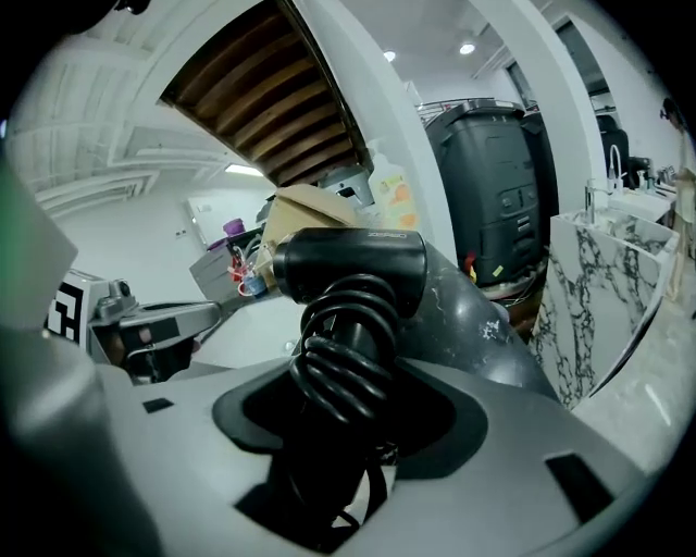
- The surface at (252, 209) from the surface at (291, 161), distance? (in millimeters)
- ~1852 mm
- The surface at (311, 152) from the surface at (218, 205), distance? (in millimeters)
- ~2020 mm
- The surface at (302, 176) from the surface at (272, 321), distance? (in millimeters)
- ~2463 mm
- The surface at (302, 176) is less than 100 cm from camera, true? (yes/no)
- no
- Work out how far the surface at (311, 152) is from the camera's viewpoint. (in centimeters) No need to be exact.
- ~184 cm
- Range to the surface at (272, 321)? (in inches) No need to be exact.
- ~15 in
